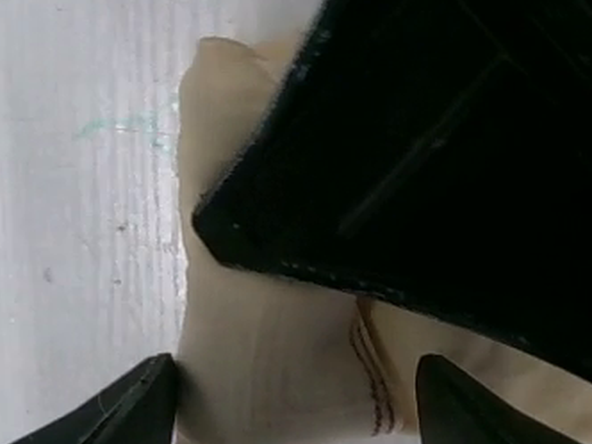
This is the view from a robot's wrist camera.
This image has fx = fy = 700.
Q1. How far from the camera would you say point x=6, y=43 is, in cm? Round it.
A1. Relative to the camera, point x=6, y=43 sits at a depth of 17cm.

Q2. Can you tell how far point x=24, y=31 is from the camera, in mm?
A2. The range from the camera to point x=24, y=31 is 165mm.

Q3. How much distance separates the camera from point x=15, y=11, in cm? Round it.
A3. The estimated depth of point x=15, y=11 from the camera is 16cm.

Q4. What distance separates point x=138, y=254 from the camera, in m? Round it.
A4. From where the picture was taken, point x=138, y=254 is about 0.18m away.

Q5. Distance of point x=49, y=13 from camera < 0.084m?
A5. Nope

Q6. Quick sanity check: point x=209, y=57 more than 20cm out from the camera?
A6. Nope

